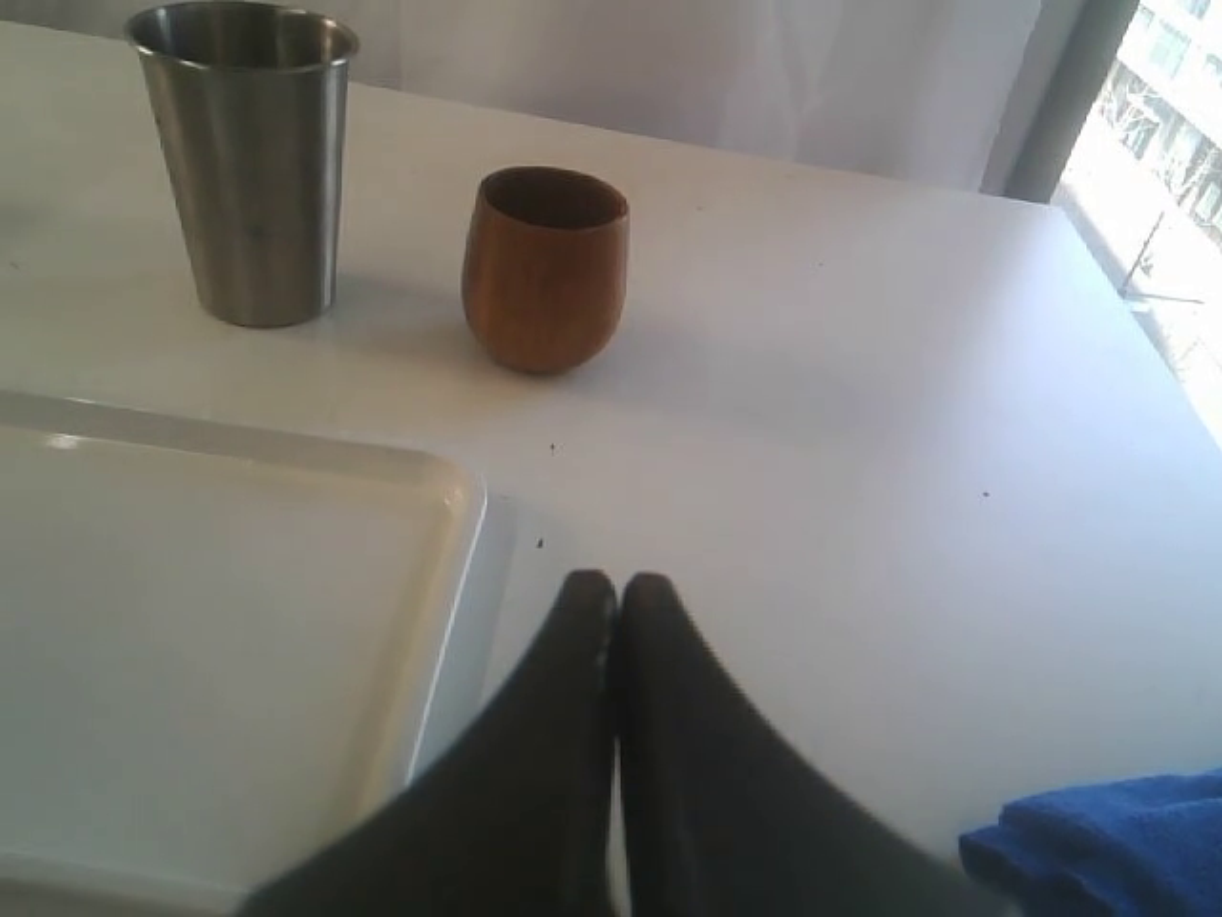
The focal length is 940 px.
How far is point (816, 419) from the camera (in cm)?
44.3
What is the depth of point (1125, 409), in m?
0.484
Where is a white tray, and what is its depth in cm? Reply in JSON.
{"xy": [230, 631], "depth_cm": 30.2}
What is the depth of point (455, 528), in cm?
34.9
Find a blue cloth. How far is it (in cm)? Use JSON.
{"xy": [1117, 849], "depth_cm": 23.8}
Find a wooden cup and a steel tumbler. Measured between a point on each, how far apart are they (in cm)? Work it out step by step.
Wooden cup: at (545, 270), depth ≈ 39.5 cm
Steel tumbler: at (249, 165), depth ≈ 38.2 cm
Offset across the image ≈ 12.5 cm
Depth offset = 39.5 − 38.2 = 1.3 cm
Total distance = √(offset across the image² + depth offset²) = √(12.5² + 1.3²) = 12.6 cm
